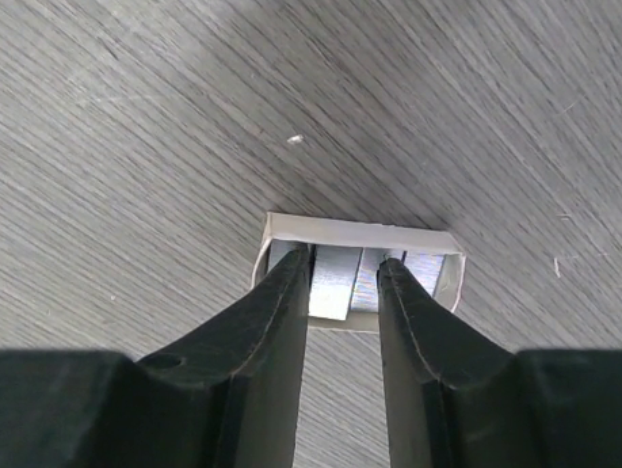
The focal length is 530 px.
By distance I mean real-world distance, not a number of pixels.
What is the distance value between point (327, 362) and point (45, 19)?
129 millimetres

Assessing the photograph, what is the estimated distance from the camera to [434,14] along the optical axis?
0.410 feet

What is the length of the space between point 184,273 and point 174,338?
0.025m

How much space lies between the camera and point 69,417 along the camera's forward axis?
34 mm

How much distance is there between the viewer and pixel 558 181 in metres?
0.151

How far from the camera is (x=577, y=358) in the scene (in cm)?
3.3

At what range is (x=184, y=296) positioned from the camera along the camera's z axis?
0.538 feet

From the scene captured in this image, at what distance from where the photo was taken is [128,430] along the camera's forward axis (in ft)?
0.134

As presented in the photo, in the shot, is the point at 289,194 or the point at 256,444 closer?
the point at 256,444

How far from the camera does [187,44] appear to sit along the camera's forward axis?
126mm

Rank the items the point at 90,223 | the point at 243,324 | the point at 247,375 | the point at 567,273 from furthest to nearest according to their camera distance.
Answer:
the point at 567,273 > the point at 90,223 > the point at 243,324 > the point at 247,375

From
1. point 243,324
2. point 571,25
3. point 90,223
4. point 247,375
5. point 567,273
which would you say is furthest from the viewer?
point 567,273

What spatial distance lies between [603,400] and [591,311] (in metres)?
0.169

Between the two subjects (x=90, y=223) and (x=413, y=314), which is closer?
(x=413, y=314)

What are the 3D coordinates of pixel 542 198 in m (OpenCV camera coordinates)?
(0.070, -0.011, 0.154)

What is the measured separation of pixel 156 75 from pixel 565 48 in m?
0.104

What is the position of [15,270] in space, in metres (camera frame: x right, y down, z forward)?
(-0.083, 0.010, 0.156)

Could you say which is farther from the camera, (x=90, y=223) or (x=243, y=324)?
(x=90, y=223)

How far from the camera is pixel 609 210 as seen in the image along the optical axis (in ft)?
0.518

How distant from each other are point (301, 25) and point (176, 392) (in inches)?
4.01

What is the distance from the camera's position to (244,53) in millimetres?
128

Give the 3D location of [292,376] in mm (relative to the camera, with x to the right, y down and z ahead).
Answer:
(-4, 28, 108)

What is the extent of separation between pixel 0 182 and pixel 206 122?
5.6cm
